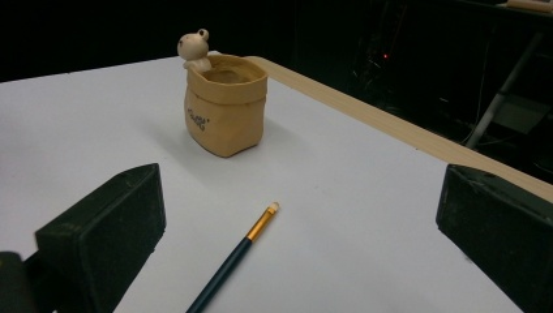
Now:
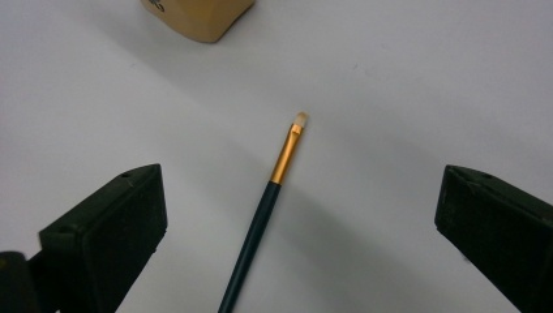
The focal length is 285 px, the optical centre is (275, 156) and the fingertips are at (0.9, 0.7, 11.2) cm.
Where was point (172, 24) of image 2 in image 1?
[203, 141]
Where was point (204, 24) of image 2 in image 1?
[226, 141]
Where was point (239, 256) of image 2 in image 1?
[211, 279]
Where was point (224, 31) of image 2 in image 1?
[235, 153]
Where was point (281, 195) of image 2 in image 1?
[252, 248]
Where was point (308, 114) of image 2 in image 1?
[280, 205]
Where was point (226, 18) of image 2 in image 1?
[239, 144]
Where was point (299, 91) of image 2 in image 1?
[276, 192]
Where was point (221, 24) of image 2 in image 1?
[235, 146]
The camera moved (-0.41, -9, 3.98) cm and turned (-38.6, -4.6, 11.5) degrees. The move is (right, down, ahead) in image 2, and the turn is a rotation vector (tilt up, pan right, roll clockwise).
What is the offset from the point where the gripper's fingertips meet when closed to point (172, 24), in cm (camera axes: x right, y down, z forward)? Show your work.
Same point in image 1: (203, 141)
Lens distortion: small
Without the rotation = (203, 141) rotated by (38.6, 4.6, -11.5) degrees = (184, -72)
Shift in y = -72 - 24 = -96 px
Pixels from centre = -72 - 156 = -228 px
Depth = (focal length * move down - pixels from centre * move ahead) / shift = (285 * (-9) - (-228) * 3.98) / (-96) = (-2565 - (-907.44)) / (-96) = -1657.56 / (-96) = 17.3 cm
Right of the camera = (x - centre x) * depth / focal length = (172 - 275) * 17.3 / 285 = -6.3 cm
Down from the camera = (y - centre y) * depth / focal length = (24 - 156) * 17.3 / 285 = -8.0 cm
Offset = (right, down, depth) - fingertips = (-6.3, -8.0, 17.3) - (0.9, 0.7, 11.2) = (-7.2, -8.7, 6.1) cm
If I closed now, would that point be between the fingertips? no
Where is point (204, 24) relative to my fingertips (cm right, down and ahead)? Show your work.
Same point in image 1: (226, 141)
Lens distortion: small
Without the rotation = (226, 141) rotated by (38.6, 4.6, -11.5) degrees = (212, -80)
Shift in y = -80 - 24 = -104 px
Pixels from centre = -80 - 156 = -236 px
Depth = (focal length * move down - pixels from centre * move ahead) / shift = (285 * (-9) - (-236) * 3.98) / (-104) = (-2565 - (-939.28)) / (-104) = -1625.72 / (-104) = 15.6 cm
Right of the camera = (x - centre x) * depth / focal length = (204 - 275) * 15.6 / 285 = -3.9 cm
Down from the camera = (y - centre y) * depth / focal length = (24 - 156) * 15.6 / 285 = -7.2 cm
Offset = (right, down, depth) - fingertips = (-3.9, -7.2, 15.6) - (0.9, 0.7, 11.2) = (-4.8, -7.9, 4.4) cm
If I closed now, would that point be between the fingertips? no
